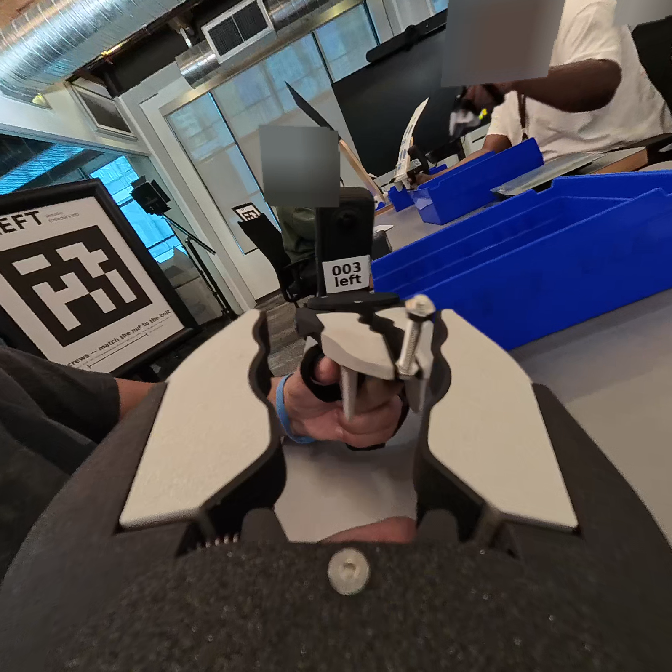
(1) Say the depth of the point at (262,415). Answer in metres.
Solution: Close to 0.081 metres.
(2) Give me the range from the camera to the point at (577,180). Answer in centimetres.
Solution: 40.3 centimetres from the camera.
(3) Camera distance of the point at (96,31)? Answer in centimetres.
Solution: Maybe 270.3 centimetres.
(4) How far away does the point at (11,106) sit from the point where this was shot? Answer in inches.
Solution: Depth: 112.6 inches.
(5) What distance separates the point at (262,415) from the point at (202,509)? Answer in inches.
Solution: Just about 0.9 inches.
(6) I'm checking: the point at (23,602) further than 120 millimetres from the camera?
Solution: No.
